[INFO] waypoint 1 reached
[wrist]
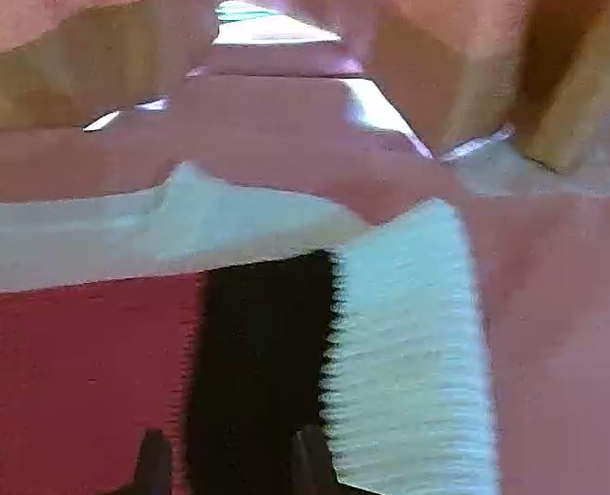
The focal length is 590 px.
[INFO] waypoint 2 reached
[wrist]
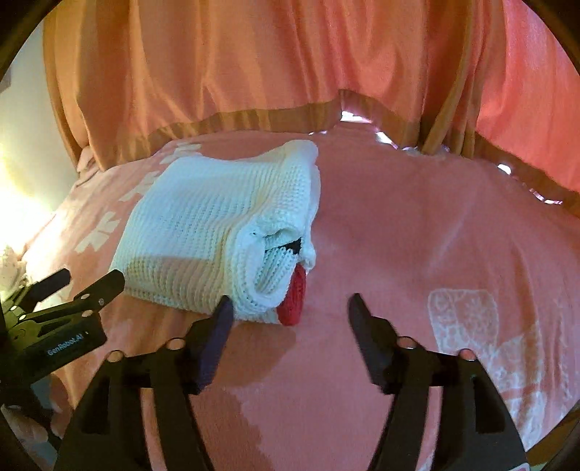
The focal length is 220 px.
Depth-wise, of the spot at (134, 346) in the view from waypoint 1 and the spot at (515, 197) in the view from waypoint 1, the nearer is the spot at (134, 346) in the view from waypoint 1.
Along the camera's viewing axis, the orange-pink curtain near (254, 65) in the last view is 36.1 cm out.
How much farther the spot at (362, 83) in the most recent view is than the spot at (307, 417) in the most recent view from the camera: 26.0 cm.
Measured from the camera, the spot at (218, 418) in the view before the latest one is 18.6 cm away.
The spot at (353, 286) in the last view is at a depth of 20.4 cm.
